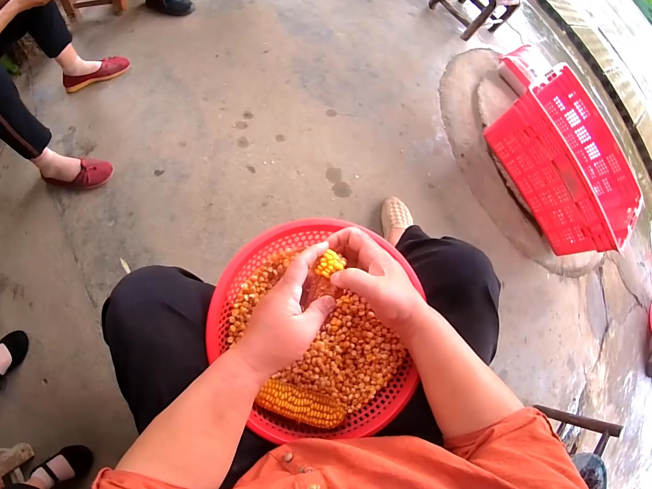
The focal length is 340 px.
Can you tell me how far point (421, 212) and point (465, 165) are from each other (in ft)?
0.983

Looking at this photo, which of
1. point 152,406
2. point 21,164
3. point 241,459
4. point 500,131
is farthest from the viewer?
point 500,131

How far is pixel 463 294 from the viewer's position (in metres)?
0.427

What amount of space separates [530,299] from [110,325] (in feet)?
4.142

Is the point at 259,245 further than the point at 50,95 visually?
No

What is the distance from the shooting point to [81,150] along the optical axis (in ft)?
2.618

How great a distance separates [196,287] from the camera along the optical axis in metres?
0.429

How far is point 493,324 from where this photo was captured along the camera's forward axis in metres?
0.436

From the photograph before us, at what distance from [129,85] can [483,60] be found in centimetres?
148.9

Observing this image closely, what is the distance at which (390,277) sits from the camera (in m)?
0.377

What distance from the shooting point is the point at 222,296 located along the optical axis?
407mm

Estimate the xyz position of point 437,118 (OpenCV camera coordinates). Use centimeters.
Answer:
(41.2, -45.0, 113.5)

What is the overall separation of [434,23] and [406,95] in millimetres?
617

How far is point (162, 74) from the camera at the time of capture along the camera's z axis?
0.922 m

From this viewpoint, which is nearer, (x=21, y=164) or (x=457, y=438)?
(x=457, y=438)

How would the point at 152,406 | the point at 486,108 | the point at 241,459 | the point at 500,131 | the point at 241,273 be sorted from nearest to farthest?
the point at 152,406 → the point at 241,459 → the point at 241,273 → the point at 500,131 → the point at 486,108

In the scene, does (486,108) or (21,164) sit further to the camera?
(486,108)

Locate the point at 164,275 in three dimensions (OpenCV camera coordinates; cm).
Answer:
(-20.6, 3.9, 40.3)

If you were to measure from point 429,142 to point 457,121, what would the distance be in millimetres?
192

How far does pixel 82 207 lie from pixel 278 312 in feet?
2.507

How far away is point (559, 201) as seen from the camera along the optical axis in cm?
97.2

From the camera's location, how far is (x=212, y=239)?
0.842 metres

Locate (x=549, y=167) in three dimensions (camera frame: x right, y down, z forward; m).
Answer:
(0.744, -0.251, 0.933)
